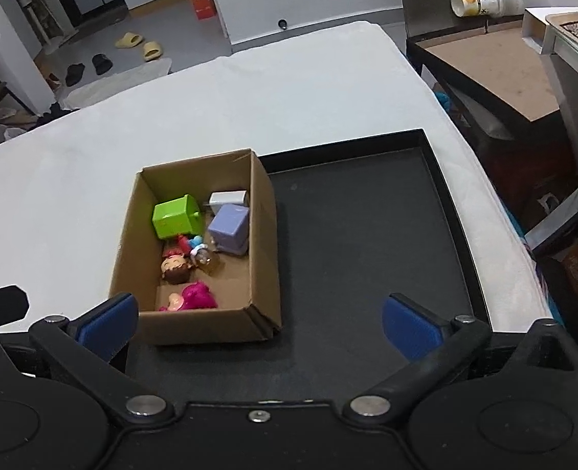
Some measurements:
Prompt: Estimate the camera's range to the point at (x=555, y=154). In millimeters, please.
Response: 640 mm

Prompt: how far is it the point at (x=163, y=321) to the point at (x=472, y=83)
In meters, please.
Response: 0.583 m

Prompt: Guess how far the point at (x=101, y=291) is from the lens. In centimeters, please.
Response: 48.4 cm

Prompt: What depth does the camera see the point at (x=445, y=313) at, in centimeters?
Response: 38.6 cm

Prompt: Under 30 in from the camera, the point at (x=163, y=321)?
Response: yes

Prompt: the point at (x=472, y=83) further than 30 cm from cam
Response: yes

